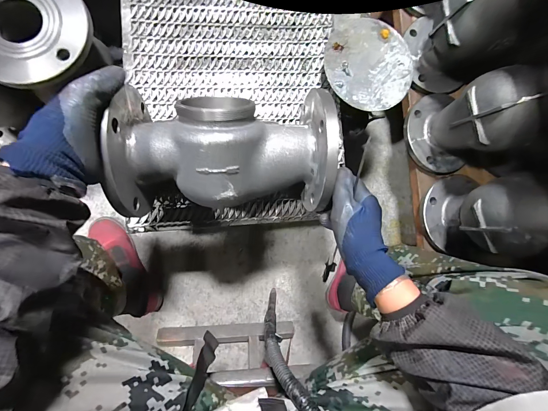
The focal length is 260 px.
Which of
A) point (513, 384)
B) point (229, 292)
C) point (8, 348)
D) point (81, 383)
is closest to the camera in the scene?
point (8, 348)

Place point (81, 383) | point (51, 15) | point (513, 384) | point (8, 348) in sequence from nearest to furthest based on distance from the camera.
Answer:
point (8, 348) < point (513, 384) < point (81, 383) < point (51, 15)

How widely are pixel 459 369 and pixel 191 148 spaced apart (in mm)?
347

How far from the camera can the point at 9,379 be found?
0.180 m

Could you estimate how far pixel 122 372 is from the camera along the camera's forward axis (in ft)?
0.943

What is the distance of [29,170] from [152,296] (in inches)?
18.81

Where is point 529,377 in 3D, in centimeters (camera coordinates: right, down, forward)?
(21.1, 14.3, 21.8)

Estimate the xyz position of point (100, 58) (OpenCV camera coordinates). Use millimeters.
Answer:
(-303, -256, 461)

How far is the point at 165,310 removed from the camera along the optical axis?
0.633m

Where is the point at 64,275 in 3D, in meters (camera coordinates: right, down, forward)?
(-0.177, 0.060, 0.223)

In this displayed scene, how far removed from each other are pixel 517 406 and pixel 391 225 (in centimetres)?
55.2

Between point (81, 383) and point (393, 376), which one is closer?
point (81, 383)

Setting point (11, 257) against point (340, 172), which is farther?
point (340, 172)

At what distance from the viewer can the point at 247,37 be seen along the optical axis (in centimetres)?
49.0

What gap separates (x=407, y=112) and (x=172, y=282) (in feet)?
2.184

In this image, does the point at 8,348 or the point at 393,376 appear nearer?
the point at 8,348

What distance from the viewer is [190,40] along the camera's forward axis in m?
0.477

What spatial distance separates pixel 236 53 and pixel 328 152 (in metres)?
0.309

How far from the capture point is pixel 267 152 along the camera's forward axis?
34.4cm

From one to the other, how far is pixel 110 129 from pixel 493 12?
21.93 inches

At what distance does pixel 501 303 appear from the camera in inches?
11.11

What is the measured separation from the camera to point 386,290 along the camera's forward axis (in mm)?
278

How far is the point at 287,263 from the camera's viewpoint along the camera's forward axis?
2.224ft
